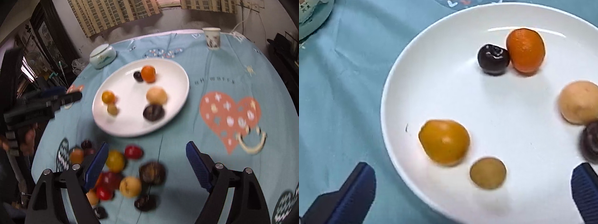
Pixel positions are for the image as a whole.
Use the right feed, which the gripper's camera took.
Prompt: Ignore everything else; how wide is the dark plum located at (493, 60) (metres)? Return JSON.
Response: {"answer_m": 0.033}

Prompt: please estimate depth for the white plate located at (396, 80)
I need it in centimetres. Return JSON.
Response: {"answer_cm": 27.5}

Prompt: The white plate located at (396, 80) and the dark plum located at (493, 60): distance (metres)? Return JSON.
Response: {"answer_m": 0.096}

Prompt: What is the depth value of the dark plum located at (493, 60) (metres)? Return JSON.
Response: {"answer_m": 0.288}

